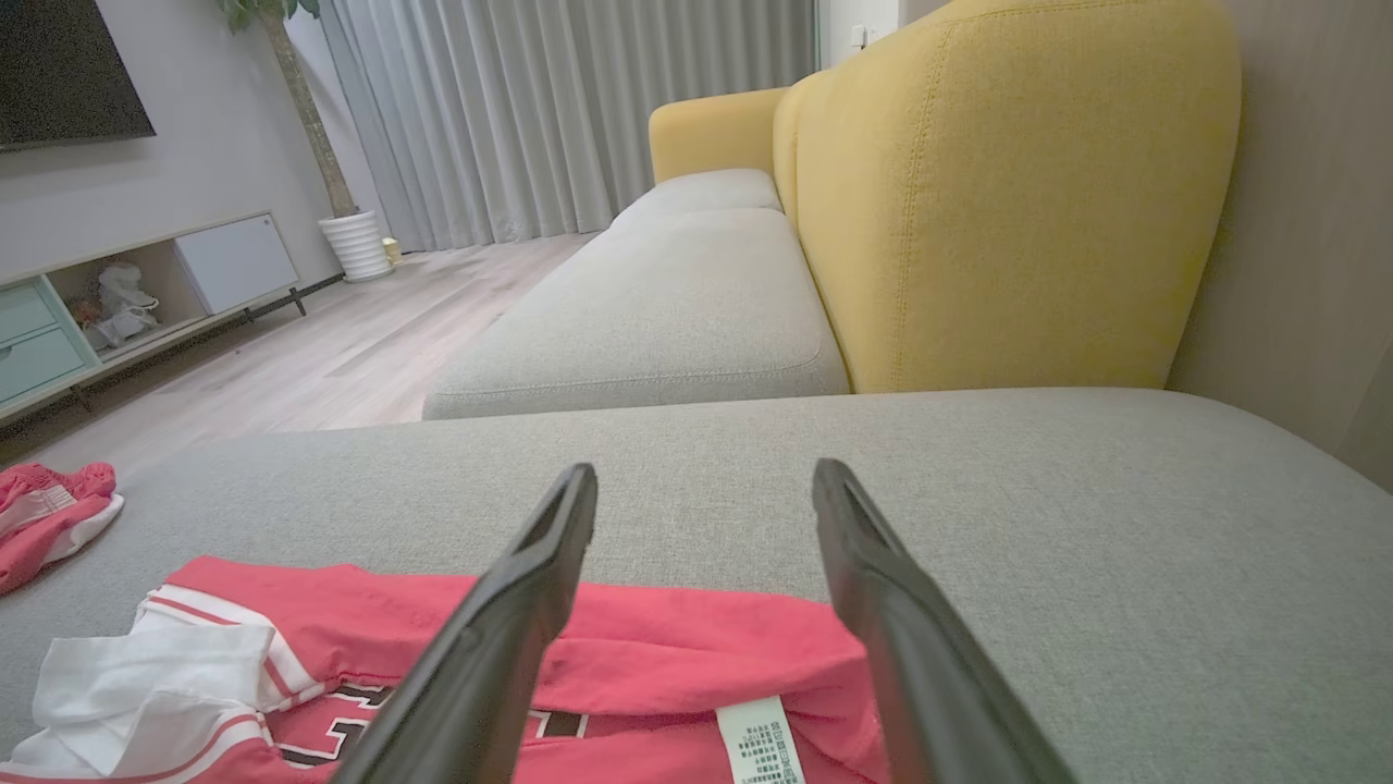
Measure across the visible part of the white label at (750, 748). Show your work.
Physical size: about 2.5 cm
Edge pixels: (728, 755), (792, 737)
Size in the image = sqrt((792 - 728)^2 + (755 - 737)^2) = 66 px
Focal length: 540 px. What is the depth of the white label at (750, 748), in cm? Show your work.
Depth = focal length * physical size / size in the image = 540 * 2.5 / 66 = 20.5 cm
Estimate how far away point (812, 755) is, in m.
0.19
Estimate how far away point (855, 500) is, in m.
0.09
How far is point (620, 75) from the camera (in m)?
3.27
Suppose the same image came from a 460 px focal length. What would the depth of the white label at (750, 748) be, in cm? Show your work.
Depth = focal length * physical size / size in the image = 460 * 2.5 / 66 = 17.4 cm
